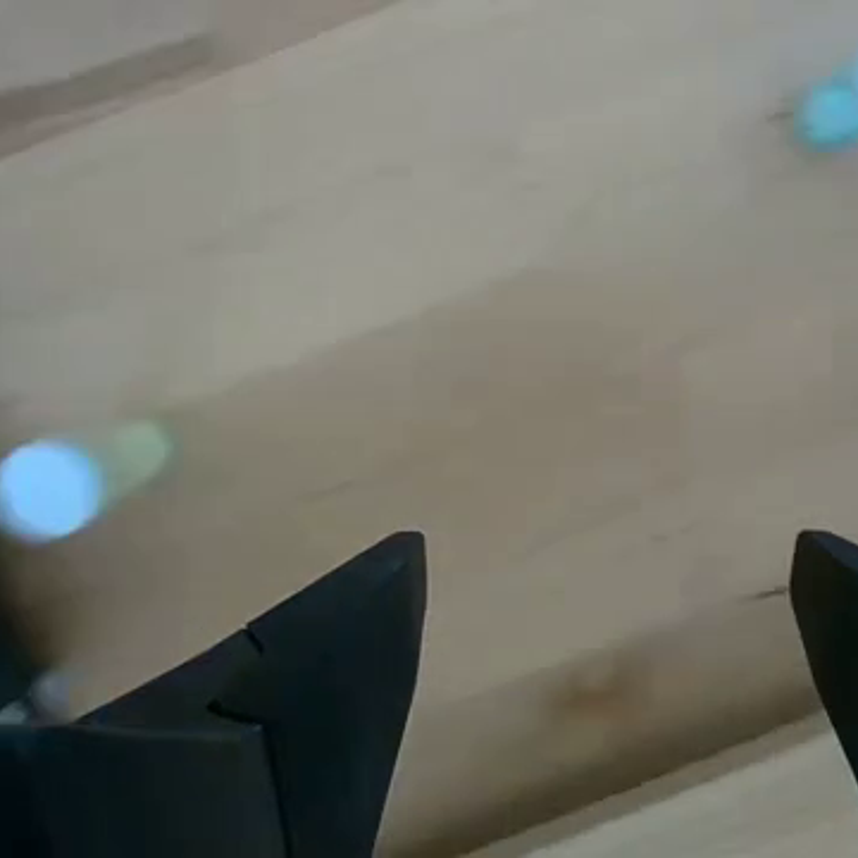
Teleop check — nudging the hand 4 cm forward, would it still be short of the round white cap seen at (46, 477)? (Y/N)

Y

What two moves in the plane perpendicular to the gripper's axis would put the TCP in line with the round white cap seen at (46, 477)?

It's 14.7 cm left and 2.9 cm down.

